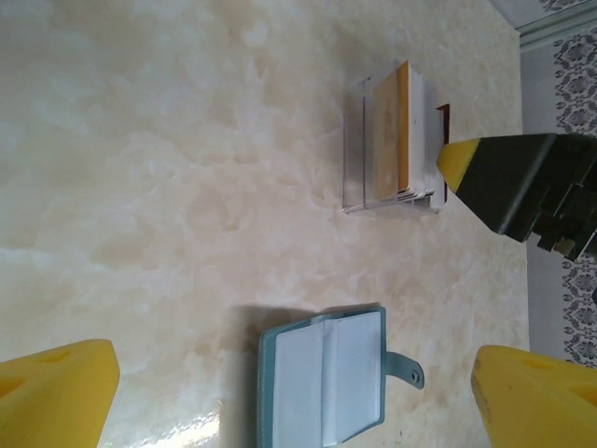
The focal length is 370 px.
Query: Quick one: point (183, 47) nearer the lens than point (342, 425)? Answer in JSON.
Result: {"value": true}
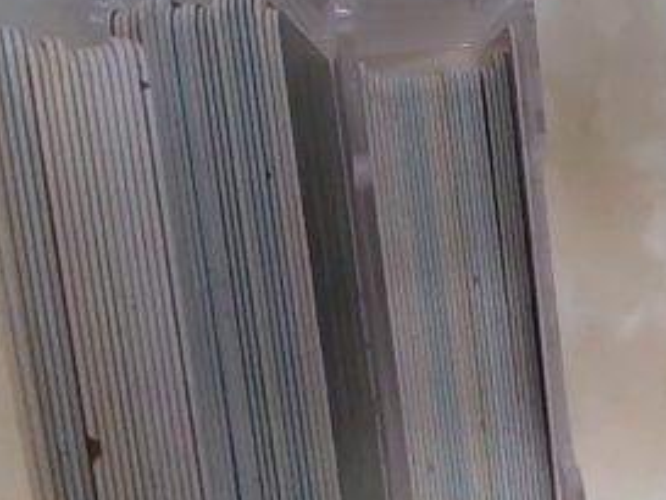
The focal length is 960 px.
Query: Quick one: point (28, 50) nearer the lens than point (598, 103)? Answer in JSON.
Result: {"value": true}
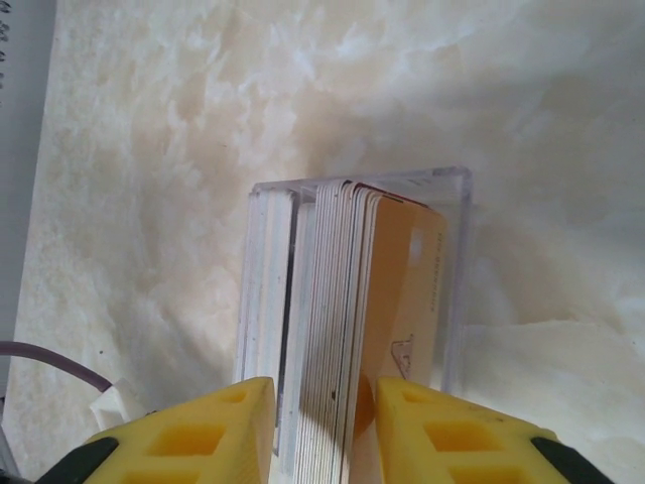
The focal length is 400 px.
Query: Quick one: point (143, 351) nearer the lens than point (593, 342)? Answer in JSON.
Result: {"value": false}
